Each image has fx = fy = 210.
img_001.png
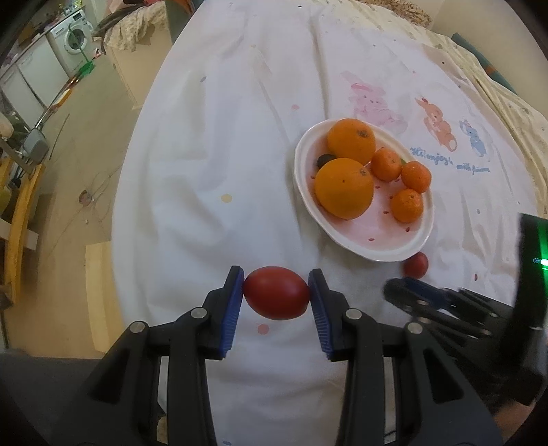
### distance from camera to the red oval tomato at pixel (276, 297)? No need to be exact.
4 inches.

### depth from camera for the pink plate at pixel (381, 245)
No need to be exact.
8 inches.

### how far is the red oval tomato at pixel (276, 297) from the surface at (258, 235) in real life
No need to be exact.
4 inches.

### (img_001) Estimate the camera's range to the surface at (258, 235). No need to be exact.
8 inches.

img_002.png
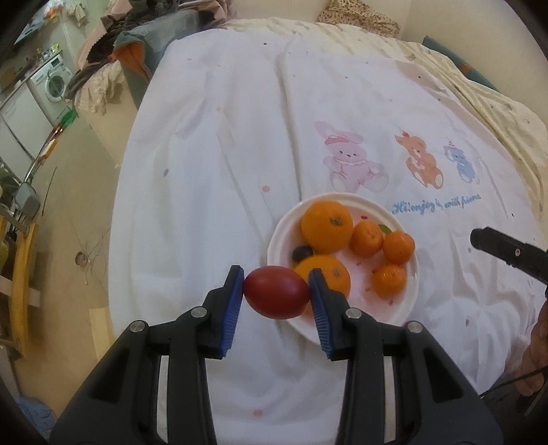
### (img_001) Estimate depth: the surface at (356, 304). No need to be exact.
8 inches.

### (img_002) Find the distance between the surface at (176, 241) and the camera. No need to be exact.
8 inches.

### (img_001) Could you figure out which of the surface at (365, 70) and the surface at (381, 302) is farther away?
The surface at (365, 70).

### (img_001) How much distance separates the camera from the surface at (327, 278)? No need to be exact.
8 inches.

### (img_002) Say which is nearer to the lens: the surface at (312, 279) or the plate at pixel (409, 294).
The surface at (312, 279).

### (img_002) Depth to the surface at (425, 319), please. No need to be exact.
8 inches.

